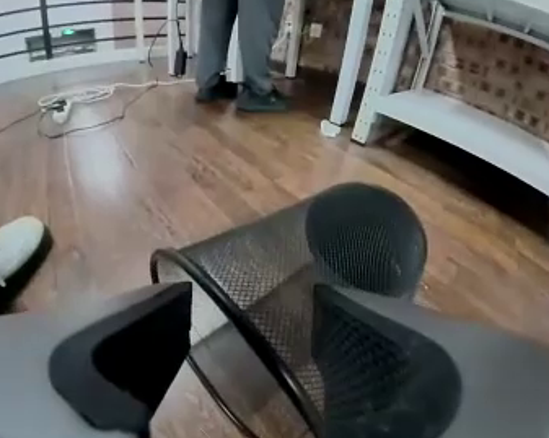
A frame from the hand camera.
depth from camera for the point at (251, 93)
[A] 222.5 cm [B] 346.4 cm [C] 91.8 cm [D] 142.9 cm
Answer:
C
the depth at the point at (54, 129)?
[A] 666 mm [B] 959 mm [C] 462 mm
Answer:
A
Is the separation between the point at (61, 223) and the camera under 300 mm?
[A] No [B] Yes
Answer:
A
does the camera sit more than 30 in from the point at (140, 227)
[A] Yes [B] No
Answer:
B
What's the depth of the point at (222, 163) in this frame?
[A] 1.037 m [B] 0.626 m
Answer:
B
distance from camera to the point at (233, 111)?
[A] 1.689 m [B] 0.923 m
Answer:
B
